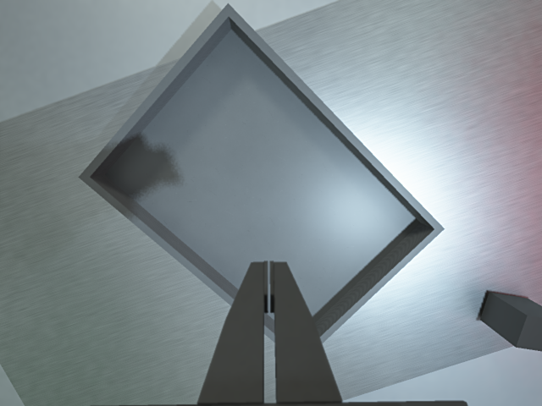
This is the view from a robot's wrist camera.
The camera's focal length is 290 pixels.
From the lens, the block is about 27.4 cm away.
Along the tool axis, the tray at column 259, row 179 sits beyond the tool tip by 15.1 cm.
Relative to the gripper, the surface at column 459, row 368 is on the right.
